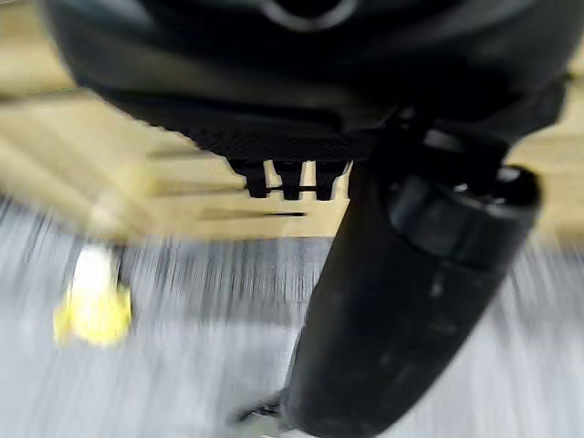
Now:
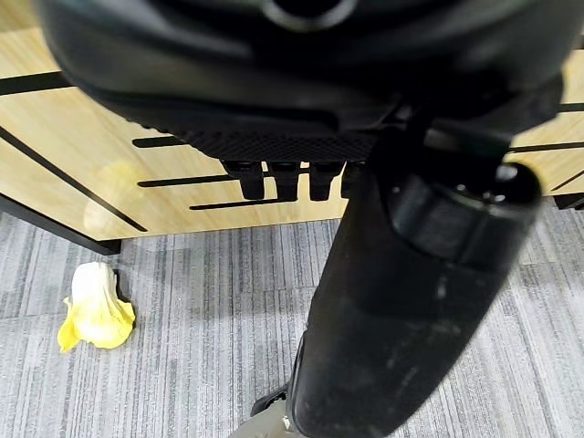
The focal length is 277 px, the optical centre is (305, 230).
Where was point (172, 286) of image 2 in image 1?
[171, 290]
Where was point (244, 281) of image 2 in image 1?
[244, 290]
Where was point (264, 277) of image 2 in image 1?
[264, 288]
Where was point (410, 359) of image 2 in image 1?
on the gripper
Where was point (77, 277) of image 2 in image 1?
[78, 272]
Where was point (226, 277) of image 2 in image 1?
[225, 284]
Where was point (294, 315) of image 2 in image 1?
[289, 328]
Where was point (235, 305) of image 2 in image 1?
[232, 312]
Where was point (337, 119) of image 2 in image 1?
on the gripper
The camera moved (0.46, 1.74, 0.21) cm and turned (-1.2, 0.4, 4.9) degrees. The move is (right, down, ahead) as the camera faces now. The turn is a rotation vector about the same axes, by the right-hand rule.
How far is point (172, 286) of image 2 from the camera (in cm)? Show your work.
Same point in image 1: (171, 290)
Lens distortion: small
Without the rotation = (171, 290) rotated by (1.2, -0.4, -4.9) degrees = (175, 295)
Disparity in y = 295 - 286 = 9 px, too small to triangulate
Depth by eye: about 65.6 cm
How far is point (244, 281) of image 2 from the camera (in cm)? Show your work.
Same point in image 1: (244, 290)
Lens distortion: small
Without the rotation = (244, 290) rotated by (1.2, -0.4, -4.9) degrees = (247, 289)
Disparity in y = 289 - 281 = 8 px, too small to triangulate
Depth by eye: about 65.8 cm
